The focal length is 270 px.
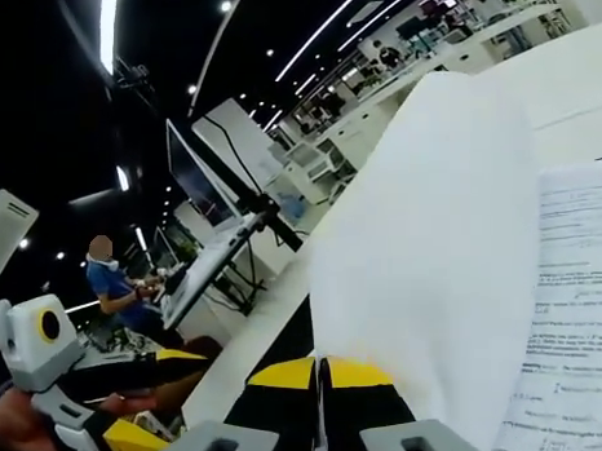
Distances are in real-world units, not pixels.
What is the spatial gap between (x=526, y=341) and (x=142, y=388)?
29.4cm

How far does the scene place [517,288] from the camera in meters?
0.144

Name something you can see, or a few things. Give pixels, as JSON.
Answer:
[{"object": "white page", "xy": [434, 222]}]

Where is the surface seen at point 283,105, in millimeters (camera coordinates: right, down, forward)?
(-384, -2518, 5335)

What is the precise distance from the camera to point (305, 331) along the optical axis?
327 millimetres

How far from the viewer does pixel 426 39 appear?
3912 mm

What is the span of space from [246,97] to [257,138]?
4.051 ft

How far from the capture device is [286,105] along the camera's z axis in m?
5.348

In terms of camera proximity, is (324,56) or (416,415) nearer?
(416,415)

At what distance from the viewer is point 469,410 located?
4.23 inches

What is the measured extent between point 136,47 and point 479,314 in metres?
3.646

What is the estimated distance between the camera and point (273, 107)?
5369mm

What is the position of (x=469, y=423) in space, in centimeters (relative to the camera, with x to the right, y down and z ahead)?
(9.3, 10.9, 10.0)

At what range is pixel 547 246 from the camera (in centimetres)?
14.2

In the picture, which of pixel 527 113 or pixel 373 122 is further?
pixel 373 122

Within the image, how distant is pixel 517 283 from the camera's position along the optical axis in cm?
14.6

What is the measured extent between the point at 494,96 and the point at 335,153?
110.15 inches

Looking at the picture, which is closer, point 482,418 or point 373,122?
point 482,418
